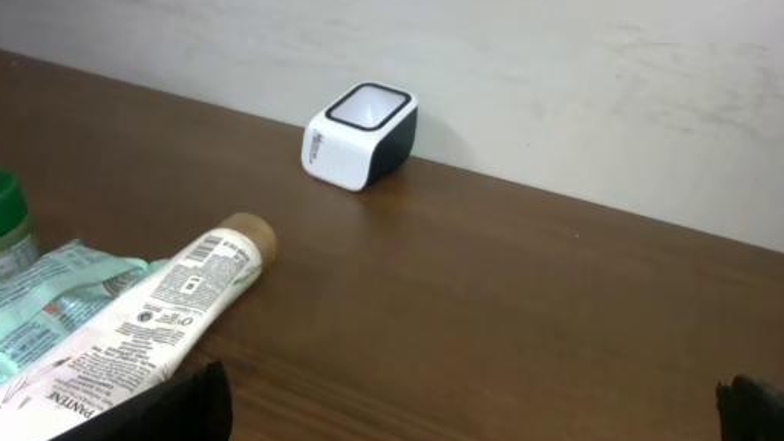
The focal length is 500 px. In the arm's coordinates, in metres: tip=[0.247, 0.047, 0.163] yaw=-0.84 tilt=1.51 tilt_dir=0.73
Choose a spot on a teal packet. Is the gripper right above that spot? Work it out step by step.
Teal packet: pixel (37, 305)
Spot straight below the gripper: below the picture
Offset right in the picture ≈ -0.220 m
Offset up in the picture ≈ 0.147 m
Picture right, in the arm's axes = (cos(yaw), sin(yaw)) = (cos(-0.84), sin(-0.84)) = (0.667, -0.745)
Picture up, in the arm's axes = (-sin(yaw), cos(yaw)) = (0.745, 0.667)
Move = offset right × picture right + offset up × picture up = -0.220 × (0.667, -0.745) + 0.147 × (0.745, 0.667) = (-0.037, 0.262) m
Goal = tip + move = (0.247, 0.047) + (-0.037, 0.262) = (0.210, 0.309) m
Distance to move = √((-0.037)² + 0.262²) = 0.265 m
Lined up (within 0.02 m)? 0.265 ≥ 0.02, so no
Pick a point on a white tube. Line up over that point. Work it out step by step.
White tube: pixel (123, 352)
Spot straight below the gripper: below the picture
Offset right in the picture ≈ -0.167 m
Offset up in the picture ≈ 0.132 m
Picture right, in the arm's axes = (cos(yaw), sin(yaw)) = (cos(-0.84), sin(-0.84)) = (0.667, -0.745)
Picture up, in the arm's axes = (-sin(yaw), cos(yaw)) = (0.745, 0.667)
Move = offset right × picture right + offset up × picture up = -0.167 × (0.667, -0.745) + 0.132 × (0.745, 0.667) = (-0.013, 0.212) m
Goal = tip + move = (0.247, 0.047) + (-0.013, 0.212) = (0.234, 0.259) m
Distance to move = √((-0.013)² + 0.212²) = 0.212 m
Lined up before moving (within 0.02 m)? 0.212 ≥ 0.02, so no
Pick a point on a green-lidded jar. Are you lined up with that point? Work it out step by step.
Green-lidded jar: pixel (6, 242)
Spot straight below the gripper: below the picture
Offset right in the picture ≈ -0.249 m
Offset up in the picture ≈ 0.171 m
Picture right, in the arm's axes = (cos(yaw), sin(yaw)) = (cos(-0.84), sin(-0.84)) = (0.667, -0.745)
Picture up, in the arm's axes = (-sin(yaw), cos(yaw)) = (0.745, 0.667)
Move = offset right × picture right + offset up × picture up = -0.249 × (0.667, -0.745) + 0.171 × (0.745, 0.667) = (-0.039, 0.300) m
Goal = tip + move = (0.247, 0.047) + (-0.039, 0.300) = (0.208, 0.347) m
Distance to move = √((-0.039)² + 0.300²) = 0.303 m
Lined up (within 0.02 m)? 0.303 ≥ 0.02, so no
